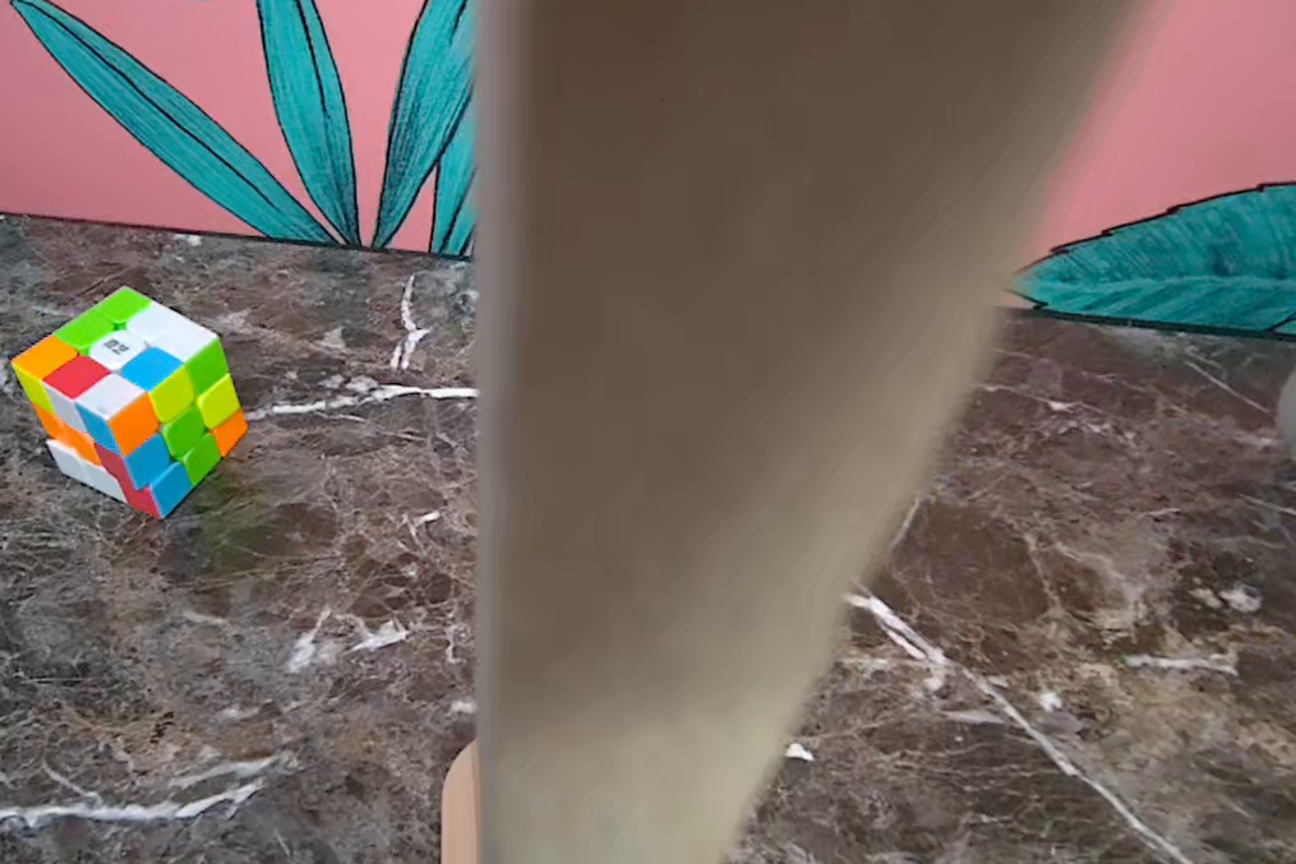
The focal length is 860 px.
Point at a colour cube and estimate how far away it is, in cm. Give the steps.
Location: (124, 379)
Edge pixels: (53, 461), (222, 348)
Apparent size = √((222 - 53)² + (461 - 348)²) = 203 px
Actual size ≈ 8.3 cm
Distance = focal length × actual size / apparent size = 860 × 8.3 / 203 = 35.2 cm
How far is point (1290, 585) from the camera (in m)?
0.358
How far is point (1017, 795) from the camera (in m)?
0.293
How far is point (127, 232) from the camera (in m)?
0.474
